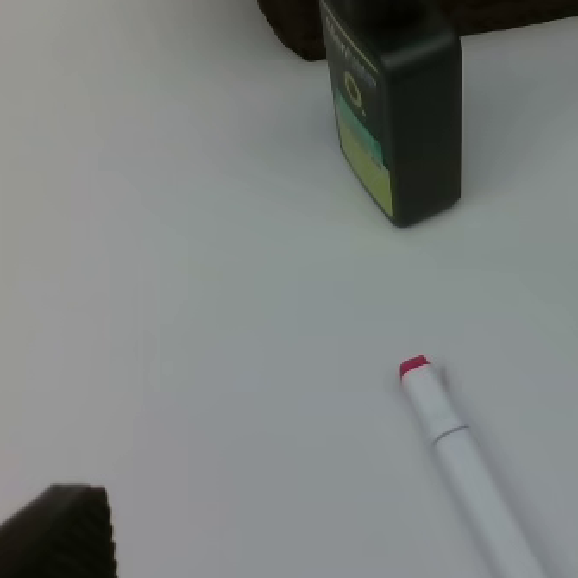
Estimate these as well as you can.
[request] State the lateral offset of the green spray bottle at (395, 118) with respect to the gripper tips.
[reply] Left 1.1 cm
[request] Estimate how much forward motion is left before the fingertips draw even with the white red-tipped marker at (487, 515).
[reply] 22.5 cm
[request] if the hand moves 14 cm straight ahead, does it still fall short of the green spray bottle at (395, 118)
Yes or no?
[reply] Yes
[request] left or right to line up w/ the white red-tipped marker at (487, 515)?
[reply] Right
